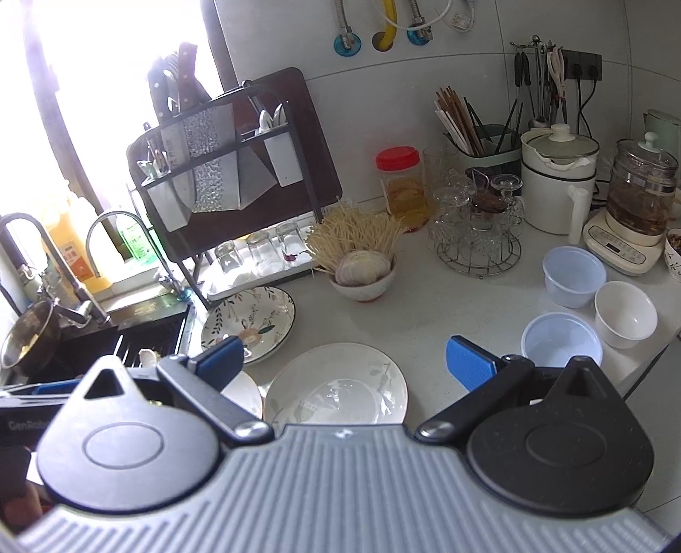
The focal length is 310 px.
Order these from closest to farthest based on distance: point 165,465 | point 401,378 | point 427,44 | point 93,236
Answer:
point 165,465 → point 401,378 → point 427,44 → point 93,236

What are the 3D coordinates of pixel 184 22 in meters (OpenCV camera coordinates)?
(-0.346, -0.516, 0.465)

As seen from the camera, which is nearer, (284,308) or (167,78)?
(167,78)

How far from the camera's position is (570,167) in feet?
1.468

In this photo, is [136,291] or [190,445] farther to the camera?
[136,291]

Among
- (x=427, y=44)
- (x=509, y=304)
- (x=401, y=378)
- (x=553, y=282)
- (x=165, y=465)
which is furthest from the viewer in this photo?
(x=427, y=44)

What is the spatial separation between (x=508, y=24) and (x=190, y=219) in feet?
2.790

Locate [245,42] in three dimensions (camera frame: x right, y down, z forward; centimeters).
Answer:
(-19.6, -43.1, 48.9)

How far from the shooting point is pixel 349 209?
543 mm

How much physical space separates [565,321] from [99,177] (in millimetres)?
1089

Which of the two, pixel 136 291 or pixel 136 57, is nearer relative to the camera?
pixel 136 57

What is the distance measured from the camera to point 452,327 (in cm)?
44.9

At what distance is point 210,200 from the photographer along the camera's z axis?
0.506 metres

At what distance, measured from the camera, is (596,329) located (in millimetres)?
360

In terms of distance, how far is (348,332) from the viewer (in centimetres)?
49.1

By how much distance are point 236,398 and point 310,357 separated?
0.134m

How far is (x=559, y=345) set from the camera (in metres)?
0.364

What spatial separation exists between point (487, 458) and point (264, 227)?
610 millimetres

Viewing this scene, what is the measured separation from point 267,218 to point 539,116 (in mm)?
663

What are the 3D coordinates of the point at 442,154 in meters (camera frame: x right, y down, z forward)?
(0.211, -0.231, 0.633)

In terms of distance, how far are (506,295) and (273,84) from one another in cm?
56.4

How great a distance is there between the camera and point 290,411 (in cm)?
38.0

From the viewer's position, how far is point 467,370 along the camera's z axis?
11.1 cm
